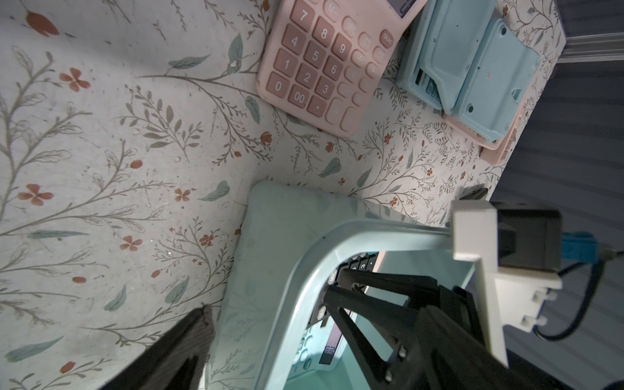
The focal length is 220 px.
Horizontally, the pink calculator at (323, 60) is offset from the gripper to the right.
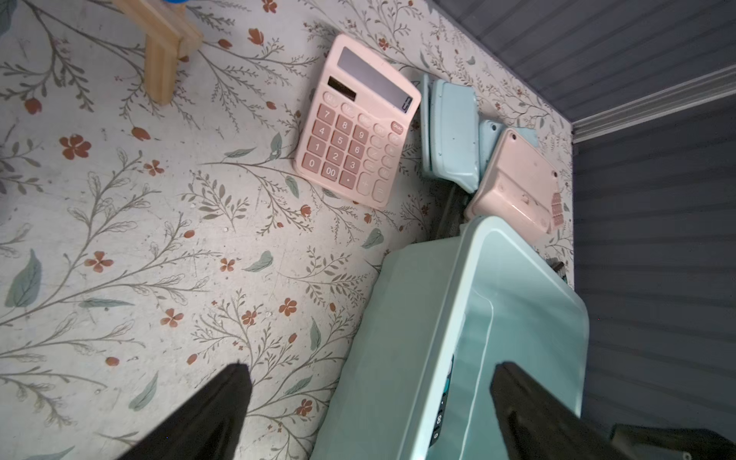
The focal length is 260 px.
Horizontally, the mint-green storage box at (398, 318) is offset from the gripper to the right.
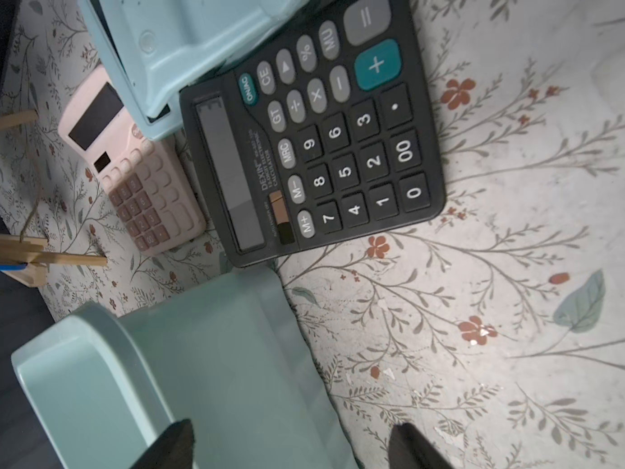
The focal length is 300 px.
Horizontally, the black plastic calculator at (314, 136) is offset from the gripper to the right.
